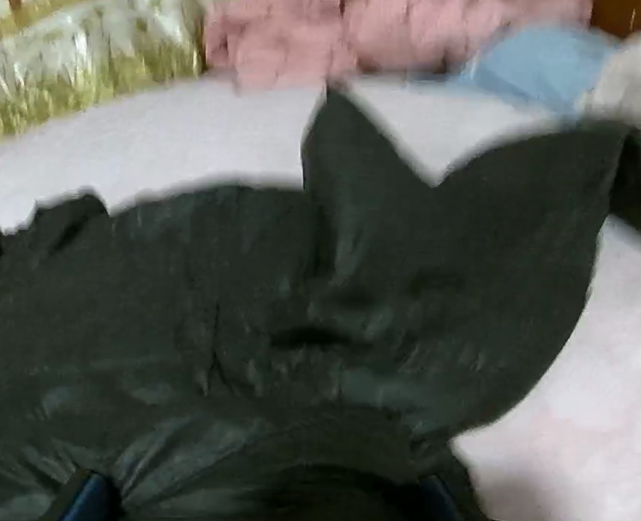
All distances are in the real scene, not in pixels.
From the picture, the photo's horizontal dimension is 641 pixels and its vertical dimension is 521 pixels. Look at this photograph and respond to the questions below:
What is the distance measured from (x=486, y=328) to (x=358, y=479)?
0.077 meters

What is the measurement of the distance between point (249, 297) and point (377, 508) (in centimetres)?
12.9

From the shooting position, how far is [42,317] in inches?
8.84

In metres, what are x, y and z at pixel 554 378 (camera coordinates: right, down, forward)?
(0.098, 0.044, 0.169)

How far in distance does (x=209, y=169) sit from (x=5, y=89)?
1.035m

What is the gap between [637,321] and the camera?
0.196m

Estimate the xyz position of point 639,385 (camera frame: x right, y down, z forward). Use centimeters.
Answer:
(13.9, 4.5, 15.8)

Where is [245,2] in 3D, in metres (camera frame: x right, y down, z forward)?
(-0.157, -0.635, 0.980)

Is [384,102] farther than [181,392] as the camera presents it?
Yes

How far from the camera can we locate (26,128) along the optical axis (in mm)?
1110

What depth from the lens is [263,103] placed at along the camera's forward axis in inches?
29.81

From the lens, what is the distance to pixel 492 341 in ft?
0.518

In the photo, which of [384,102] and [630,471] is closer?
[630,471]

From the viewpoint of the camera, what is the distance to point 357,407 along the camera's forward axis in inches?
5.76

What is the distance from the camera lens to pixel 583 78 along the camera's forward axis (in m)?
0.527

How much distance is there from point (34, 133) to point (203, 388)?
116.8 centimetres

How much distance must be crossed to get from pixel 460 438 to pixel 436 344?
0.114 feet

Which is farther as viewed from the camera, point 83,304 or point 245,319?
point 83,304

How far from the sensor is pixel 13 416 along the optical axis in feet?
0.500

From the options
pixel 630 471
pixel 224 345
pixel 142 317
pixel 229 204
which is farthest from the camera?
pixel 229 204

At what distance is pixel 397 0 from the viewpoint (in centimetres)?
73.0

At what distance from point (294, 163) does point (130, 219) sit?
0.187m

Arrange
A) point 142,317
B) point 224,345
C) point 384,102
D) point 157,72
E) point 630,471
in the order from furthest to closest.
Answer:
point 157,72
point 384,102
point 142,317
point 224,345
point 630,471
